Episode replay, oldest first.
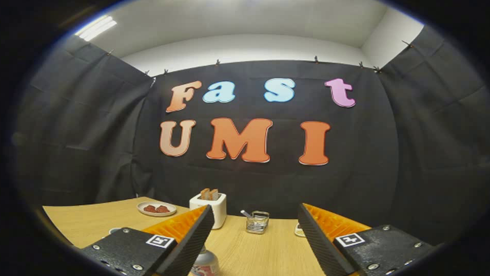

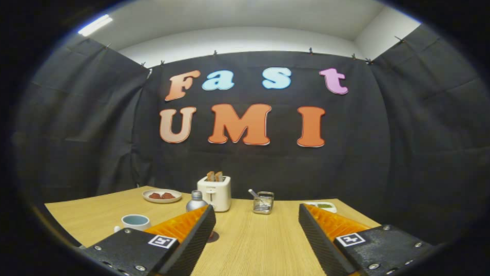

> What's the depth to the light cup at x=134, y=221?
about 334 mm
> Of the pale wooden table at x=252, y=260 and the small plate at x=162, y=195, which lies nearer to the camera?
the pale wooden table
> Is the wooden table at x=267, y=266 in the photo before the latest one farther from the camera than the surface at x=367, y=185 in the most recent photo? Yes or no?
no
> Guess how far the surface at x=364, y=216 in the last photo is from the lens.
about 507 mm
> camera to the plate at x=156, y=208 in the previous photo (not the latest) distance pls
about 723 mm
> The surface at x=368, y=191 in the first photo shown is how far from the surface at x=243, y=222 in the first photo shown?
about 745 mm
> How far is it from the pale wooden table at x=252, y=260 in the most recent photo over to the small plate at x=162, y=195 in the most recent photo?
about 638 mm
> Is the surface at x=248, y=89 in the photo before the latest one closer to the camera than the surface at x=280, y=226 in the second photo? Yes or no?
no
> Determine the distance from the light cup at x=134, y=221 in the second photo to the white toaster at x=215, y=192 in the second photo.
about 368 mm
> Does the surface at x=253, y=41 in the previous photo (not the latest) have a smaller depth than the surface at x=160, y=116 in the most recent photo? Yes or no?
no
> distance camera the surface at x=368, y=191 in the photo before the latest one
about 730 mm
